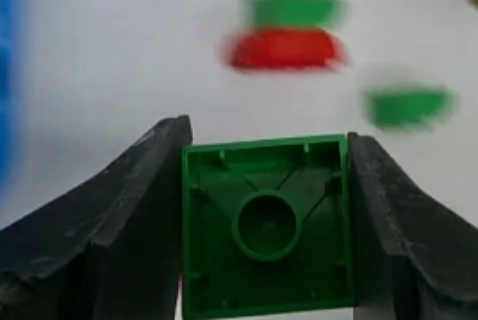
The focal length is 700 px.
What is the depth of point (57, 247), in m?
0.082
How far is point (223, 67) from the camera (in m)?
0.402
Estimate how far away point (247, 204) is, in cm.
13.0
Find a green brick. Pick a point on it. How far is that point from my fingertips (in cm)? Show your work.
Where the fingertips would meet: pixel (267, 144), depth ≈ 14.9 cm
Green brick: pixel (266, 236), depth ≈ 13.2 cm
Forward = object depth - fingertip depth = 13.2 - 14.9 = -1.7 cm
Right of the fingertips ≈ 0.1 cm
Down from the fingertips ≈ 1.6 cm
Total distance = sqrt(forward^2 + right^2 + down^2) = sqrt((-1.7)^2 + 0.1^2 + 1.6^2) = 2.3 cm
